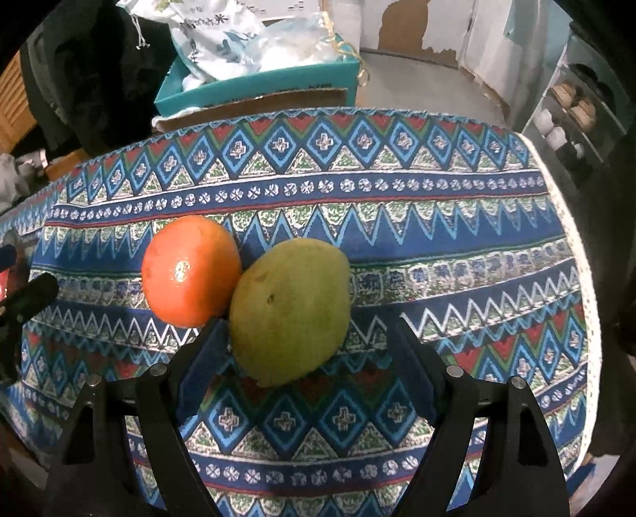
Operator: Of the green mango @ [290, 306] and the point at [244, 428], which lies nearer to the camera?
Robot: green mango @ [290, 306]
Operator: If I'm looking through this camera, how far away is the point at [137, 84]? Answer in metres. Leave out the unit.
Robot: 0.360
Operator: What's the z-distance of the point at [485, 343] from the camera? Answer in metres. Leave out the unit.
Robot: 0.135
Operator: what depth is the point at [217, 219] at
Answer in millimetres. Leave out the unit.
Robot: 181
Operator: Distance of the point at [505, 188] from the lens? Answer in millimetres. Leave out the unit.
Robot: 172
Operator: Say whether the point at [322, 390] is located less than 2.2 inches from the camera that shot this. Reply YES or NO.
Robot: NO
